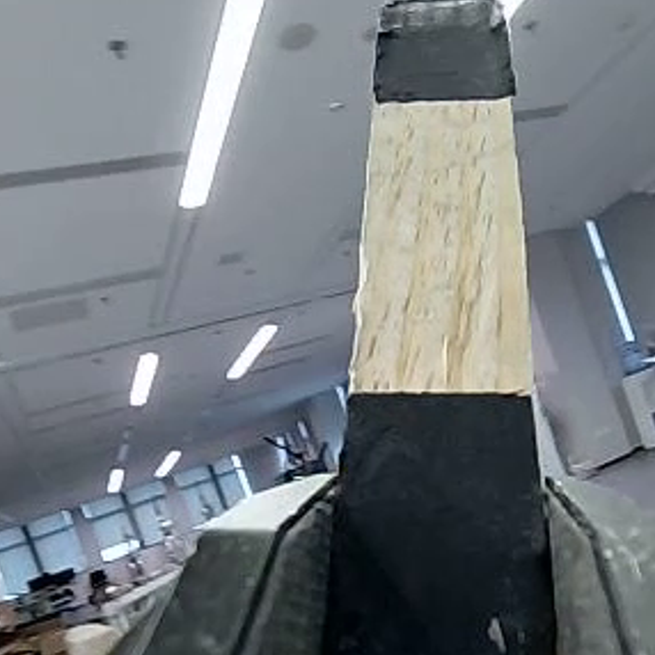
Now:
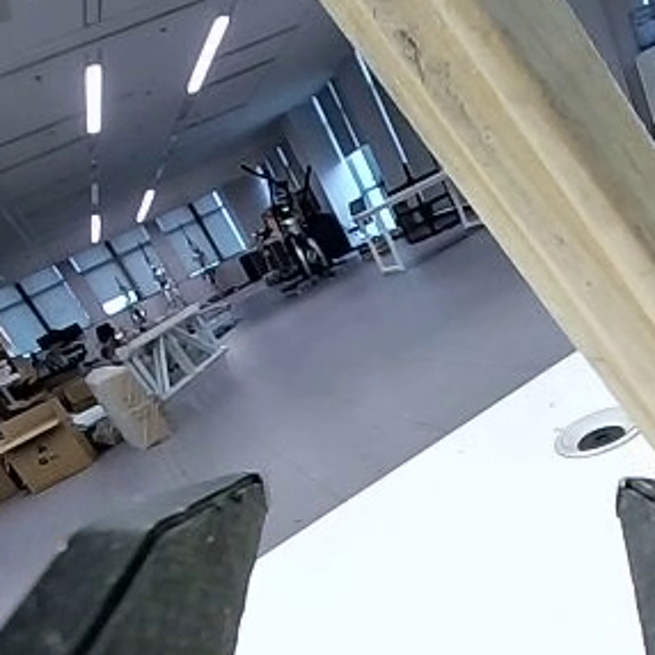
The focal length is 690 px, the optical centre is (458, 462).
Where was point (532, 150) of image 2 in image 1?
out of view
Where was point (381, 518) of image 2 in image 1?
out of view
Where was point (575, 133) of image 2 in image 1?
out of view
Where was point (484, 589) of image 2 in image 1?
out of view
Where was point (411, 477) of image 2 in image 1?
out of view
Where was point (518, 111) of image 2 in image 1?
out of view
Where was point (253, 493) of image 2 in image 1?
on the gripper
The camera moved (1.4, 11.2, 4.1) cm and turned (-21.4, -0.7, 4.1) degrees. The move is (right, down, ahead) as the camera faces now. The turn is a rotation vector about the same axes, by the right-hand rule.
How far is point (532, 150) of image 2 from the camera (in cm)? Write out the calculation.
In image 1: out of view, so can't triangulate
Depth by eye ≈ 12.7 cm
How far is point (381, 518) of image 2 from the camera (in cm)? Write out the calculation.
In image 1: out of view, so can't triangulate
Depth by eye ≈ 45.7 cm
